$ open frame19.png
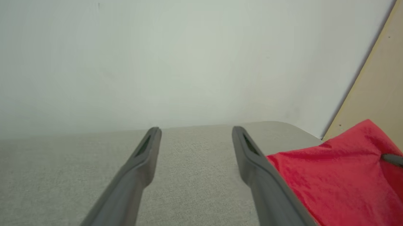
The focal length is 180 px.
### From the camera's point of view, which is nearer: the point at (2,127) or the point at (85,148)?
the point at (85,148)

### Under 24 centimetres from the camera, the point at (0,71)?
nope

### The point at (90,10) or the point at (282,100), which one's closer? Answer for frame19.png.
the point at (90,10)

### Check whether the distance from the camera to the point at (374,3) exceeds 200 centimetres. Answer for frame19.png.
nope

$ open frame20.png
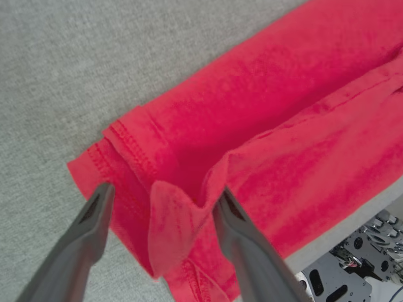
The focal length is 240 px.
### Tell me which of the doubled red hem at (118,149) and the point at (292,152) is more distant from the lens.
the point at (292,152)

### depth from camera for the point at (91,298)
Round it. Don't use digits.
eleven centimetres

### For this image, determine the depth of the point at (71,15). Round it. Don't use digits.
eleven centimetres

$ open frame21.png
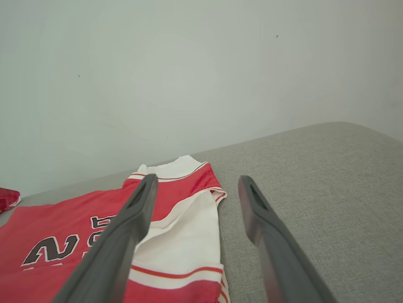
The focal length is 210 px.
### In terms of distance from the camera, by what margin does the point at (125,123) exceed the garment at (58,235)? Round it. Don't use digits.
thirty-six centimetres

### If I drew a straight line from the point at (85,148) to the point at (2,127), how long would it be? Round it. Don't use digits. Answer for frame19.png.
thirty-two centimetres

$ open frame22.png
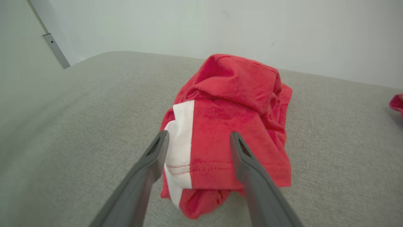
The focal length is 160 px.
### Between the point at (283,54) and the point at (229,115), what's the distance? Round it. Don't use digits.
fifty centimetres

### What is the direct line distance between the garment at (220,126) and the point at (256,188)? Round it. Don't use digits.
six centimetres

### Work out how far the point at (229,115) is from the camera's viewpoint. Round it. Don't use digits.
thirteen centimetres

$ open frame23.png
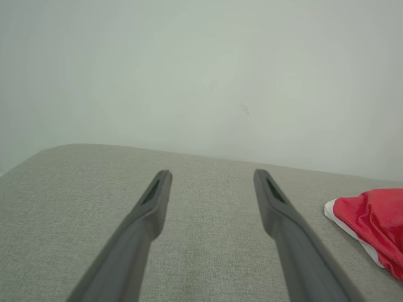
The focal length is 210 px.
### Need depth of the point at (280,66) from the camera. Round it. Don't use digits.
fifty-seven centimetres

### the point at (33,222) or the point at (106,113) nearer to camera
the point at (33,222)

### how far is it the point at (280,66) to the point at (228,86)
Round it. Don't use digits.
fifteen centimetres

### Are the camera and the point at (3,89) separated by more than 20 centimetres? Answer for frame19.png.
yep

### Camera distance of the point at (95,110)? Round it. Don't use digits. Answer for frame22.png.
twenty-seven centimetres

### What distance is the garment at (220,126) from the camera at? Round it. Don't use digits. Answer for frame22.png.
thirteen centimetres

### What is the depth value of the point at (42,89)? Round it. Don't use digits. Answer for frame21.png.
sixty-two centimetres

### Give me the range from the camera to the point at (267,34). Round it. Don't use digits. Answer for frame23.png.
fifty-four centimetres

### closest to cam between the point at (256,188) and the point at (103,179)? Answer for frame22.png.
the point at (256,188)

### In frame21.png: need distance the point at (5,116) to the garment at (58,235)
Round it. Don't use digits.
fifty-nine centimetres

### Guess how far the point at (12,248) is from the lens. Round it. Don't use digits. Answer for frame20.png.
nine centimetres

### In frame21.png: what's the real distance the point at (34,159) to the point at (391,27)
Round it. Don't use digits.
one hundred sixteen centimetres

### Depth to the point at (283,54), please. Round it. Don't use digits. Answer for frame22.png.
fifty-one centimetres

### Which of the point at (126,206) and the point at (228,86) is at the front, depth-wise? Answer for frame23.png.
the point at (126,206)

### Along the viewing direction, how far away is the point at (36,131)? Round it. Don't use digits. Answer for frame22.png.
twenty-six centimetres

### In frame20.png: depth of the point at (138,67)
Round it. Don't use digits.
twelve centimetres

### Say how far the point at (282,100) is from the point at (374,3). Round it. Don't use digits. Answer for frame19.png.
seventy-eight centimetres

